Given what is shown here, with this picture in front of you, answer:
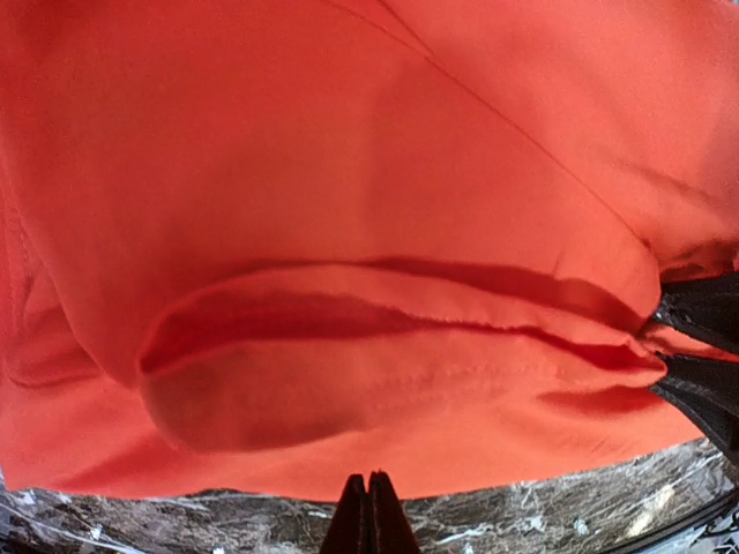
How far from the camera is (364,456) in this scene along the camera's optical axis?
0.422ft

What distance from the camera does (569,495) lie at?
18.3 centimetres

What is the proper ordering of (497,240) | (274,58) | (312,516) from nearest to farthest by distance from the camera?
(274,58) < (497,240) < (312,516)

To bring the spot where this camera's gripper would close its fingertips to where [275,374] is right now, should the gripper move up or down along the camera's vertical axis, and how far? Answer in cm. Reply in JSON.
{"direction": "up", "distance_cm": 3.2}

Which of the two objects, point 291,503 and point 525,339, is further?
point 291,503

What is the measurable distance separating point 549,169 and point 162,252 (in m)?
0.10

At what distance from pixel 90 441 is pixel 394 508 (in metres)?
0.10

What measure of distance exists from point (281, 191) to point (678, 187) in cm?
11.7

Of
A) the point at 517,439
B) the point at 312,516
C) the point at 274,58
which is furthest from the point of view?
the point at 312,516

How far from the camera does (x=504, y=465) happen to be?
145 millimetres

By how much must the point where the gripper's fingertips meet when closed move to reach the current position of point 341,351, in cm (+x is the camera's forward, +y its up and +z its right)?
(0.1, 3.7, -0.7)

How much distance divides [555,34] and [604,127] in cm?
2.8

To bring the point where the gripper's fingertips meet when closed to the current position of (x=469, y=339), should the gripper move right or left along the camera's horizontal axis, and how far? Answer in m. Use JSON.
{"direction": "right", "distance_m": 0.026}

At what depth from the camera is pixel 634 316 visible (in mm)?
106

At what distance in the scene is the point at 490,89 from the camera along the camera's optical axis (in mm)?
80

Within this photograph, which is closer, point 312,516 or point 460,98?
point 460,98

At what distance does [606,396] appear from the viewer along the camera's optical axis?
126 millimetres

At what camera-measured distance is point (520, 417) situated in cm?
12.9

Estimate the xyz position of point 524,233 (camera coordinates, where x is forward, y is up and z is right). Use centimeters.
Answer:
(9.6, 1.1, 4.2)

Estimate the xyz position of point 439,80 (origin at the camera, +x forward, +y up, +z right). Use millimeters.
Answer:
(79, 44, 18)

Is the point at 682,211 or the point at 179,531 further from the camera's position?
the point at 179,531

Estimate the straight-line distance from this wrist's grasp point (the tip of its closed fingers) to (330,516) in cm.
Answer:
8.7

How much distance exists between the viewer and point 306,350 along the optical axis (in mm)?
91

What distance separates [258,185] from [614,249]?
9.9 centimetres

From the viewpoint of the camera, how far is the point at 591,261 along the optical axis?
0.10 metres

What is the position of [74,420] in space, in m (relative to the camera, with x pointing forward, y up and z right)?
(0.097, -0.045, -0.090)
